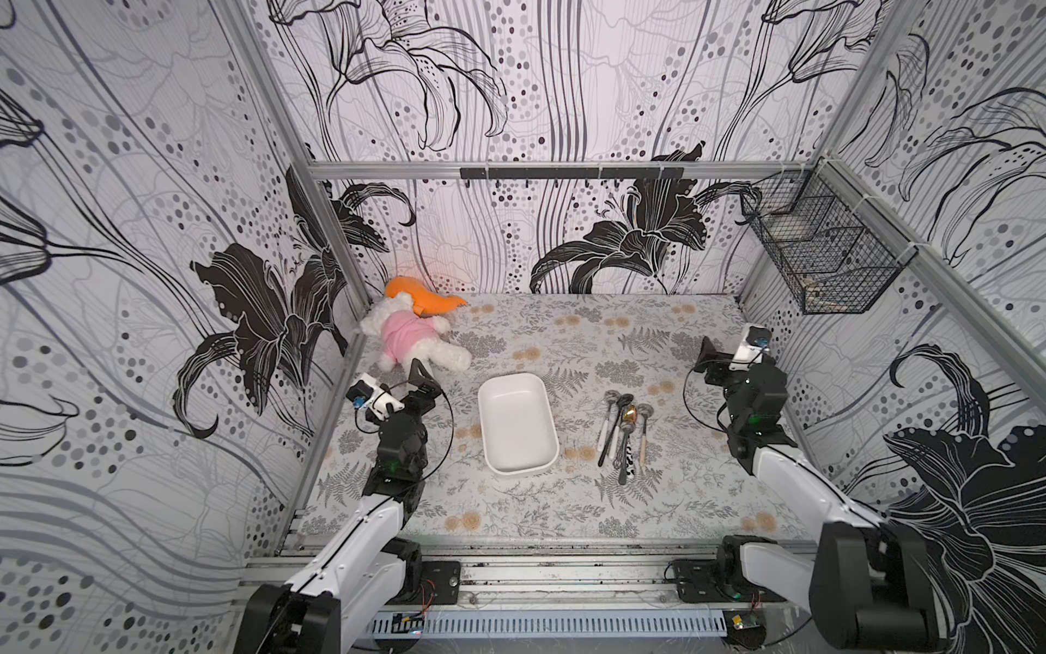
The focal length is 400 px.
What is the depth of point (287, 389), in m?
0.898
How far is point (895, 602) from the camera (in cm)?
41.2
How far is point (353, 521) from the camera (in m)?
0.546
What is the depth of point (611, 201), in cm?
103.1
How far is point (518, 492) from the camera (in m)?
0.866
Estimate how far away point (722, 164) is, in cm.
95.0
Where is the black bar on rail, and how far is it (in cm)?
(482, 173), 92.7 cm
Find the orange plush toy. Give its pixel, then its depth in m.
(425, 300), 1.174 m
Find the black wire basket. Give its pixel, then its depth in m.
(828, 243), 0.900 m
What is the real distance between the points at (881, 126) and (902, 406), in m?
0.547
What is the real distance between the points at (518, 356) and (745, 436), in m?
0.611
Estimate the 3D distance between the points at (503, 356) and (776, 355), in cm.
76.8
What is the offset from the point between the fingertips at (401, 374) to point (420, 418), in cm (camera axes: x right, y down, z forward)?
5.6, 7.8, -5.7
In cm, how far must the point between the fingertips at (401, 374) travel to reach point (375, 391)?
12.2
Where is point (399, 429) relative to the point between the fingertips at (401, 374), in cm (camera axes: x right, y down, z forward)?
6.1, 6.8, -18.8
